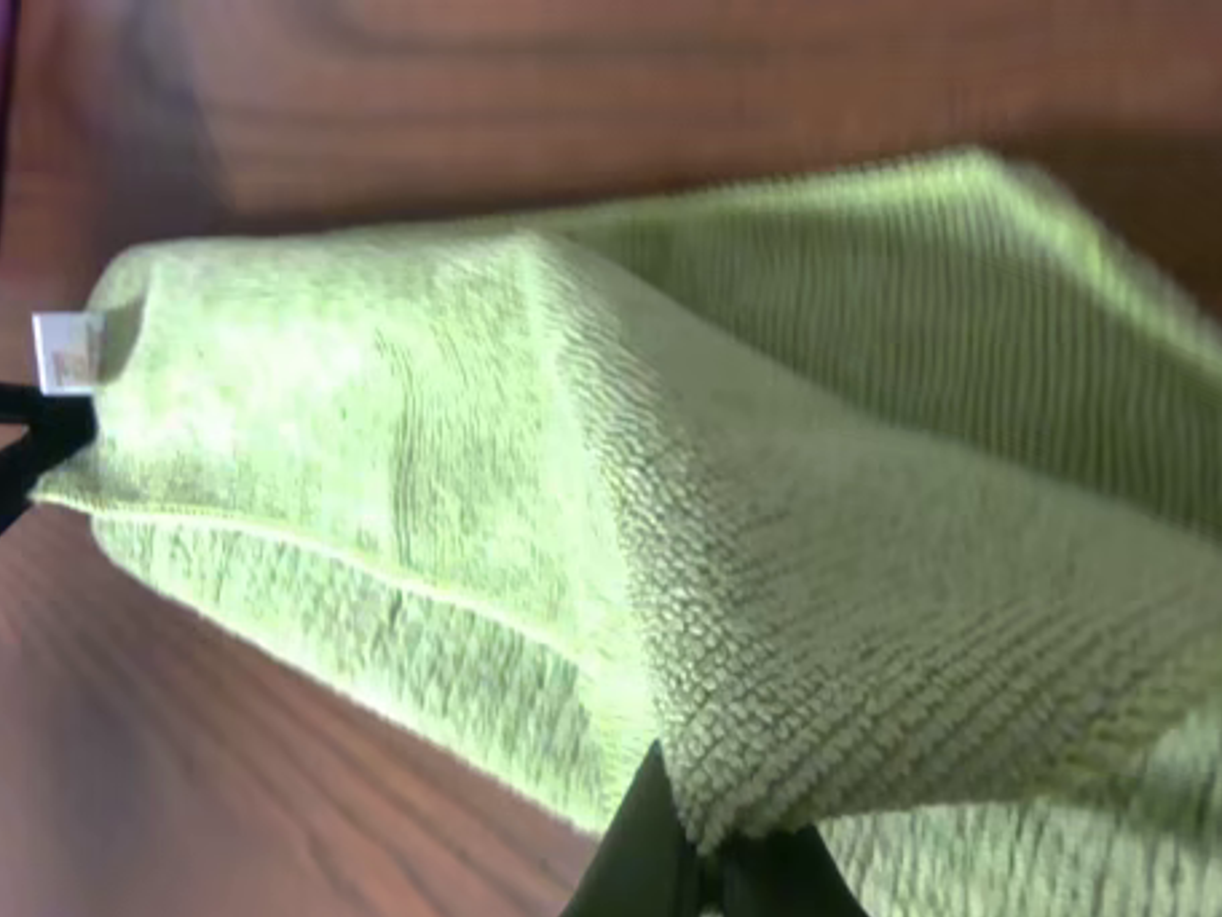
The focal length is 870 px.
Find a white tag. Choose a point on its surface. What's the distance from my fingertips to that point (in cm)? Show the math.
Where the fingertips would meet: pixel (697, 798), depth ≈ 9.5 cm
White tag: pixel (68, 331), depth ≈ 24.9 cm
Forward = object depth − fingertip depth = 24.9 − 9.5 = 15.4 cm
Right of the fingertips ≈ -18.2 cm
Down from the fingertips ≈ -7.7 cm
Total distance = √(forward² + right² + down²) = √(15.4² + (-18.2)² + (-7.7)²) = 25.1 cm
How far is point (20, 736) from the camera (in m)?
0.389
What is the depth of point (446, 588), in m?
0.190
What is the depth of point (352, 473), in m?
0.204
